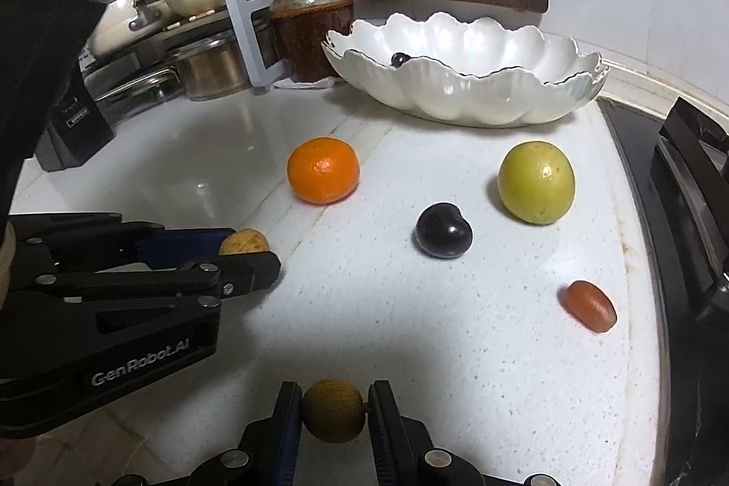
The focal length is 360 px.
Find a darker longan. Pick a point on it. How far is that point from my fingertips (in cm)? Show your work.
Where the fingertips would meet: at (337, 393), depth ≈ 12.9 cm
Darker longan: at (333, 410), depth ≈ 10.8 cm
Ahead = object depth - fingertip depth = 10.8 - 12.9 = -2.1 cm
Right of the fingertips ≈ -0.2 cm
Down from the fingertips ≈ -0.1 cm
Total distance = sqrt(ahead^2 + right^2 + down^2) = sqrt((-2.1)^2 + (-0.2)^2 + (-0.1)^2) = 2.1 cm
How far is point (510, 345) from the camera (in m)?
0.141
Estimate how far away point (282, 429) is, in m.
0.088
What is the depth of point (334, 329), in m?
0.163
